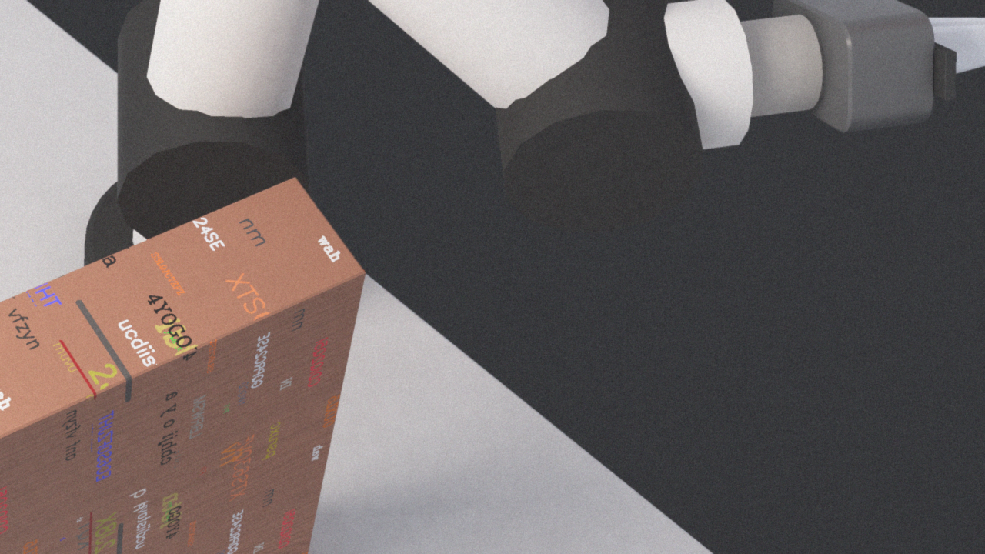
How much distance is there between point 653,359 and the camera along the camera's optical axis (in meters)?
2.379

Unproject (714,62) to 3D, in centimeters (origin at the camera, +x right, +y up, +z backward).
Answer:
(10.6, 10.2, -104.8)

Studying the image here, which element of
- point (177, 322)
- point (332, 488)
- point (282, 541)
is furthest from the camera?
point (332, 488)

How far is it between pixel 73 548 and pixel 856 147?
1.799m

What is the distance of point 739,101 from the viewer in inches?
41.52

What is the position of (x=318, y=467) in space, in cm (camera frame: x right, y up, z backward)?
(-8.1, -8.8, -102.0)

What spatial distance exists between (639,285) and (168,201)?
54.26 inches

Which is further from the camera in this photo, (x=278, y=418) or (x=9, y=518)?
(x=278, y=418)

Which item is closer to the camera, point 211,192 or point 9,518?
point 9,518

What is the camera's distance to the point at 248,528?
1.027m

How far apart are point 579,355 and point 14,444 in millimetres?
1556

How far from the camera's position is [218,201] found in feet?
3.608

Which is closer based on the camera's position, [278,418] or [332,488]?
[278,418]

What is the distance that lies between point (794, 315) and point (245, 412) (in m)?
1.579

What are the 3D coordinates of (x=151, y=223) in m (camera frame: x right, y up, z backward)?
(-0.172, 0.027, -1.109)

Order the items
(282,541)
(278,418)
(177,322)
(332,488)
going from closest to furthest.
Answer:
(177,322) → (278,418) → (282,541) → (332,488)

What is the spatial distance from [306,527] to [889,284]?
1.530m

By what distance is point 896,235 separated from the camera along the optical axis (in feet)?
8.322

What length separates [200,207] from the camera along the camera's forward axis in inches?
43.39

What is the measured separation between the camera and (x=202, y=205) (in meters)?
1.101

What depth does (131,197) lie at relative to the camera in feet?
3.576

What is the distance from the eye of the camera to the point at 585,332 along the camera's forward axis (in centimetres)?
238.5

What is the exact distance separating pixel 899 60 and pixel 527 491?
31.7 cm
